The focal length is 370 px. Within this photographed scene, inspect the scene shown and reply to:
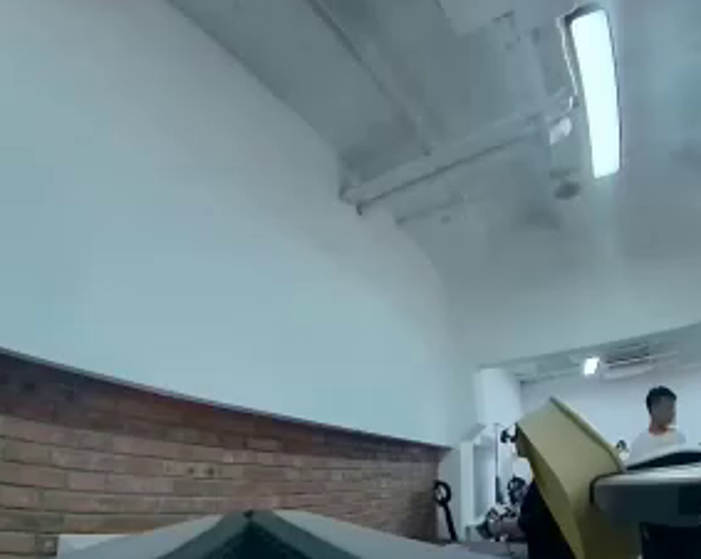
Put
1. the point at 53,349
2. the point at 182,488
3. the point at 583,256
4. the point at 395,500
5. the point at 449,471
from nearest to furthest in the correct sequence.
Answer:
1. the point at 53,349
2. the point at 182,488
3. the point at 395,500
4. the point at 449,471
5. the point at 583,256

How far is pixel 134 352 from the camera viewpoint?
883mm

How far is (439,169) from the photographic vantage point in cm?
228.4

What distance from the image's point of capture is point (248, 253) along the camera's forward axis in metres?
1.45

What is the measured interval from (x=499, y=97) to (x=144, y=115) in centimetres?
220.5

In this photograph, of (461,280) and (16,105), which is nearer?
(16,105)

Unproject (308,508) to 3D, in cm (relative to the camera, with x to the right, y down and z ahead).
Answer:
(-14.5, 103.3, 150.4)

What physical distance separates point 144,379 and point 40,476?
1.285 feet

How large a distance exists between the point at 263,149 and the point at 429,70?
1.19 meters

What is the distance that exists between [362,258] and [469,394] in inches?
72.06

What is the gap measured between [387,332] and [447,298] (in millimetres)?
1614

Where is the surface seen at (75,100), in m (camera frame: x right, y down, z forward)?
(-0.819, -0.615, 0.939)

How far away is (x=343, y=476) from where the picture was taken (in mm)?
1809

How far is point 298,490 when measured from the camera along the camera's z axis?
1.48 m

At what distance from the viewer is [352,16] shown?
1884mm

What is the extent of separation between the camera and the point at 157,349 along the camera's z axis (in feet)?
3.12

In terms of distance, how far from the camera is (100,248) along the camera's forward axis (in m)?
0.89

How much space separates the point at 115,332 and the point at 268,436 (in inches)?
32.68

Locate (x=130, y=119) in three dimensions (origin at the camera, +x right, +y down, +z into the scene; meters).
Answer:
(-0.722, -0.587, 1.117)

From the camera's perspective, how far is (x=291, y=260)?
1691 millimetres

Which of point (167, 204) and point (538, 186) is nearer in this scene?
point (167, 204)

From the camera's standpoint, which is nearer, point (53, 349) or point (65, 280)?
point (53, 349)

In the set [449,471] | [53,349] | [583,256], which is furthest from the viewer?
[583,256]
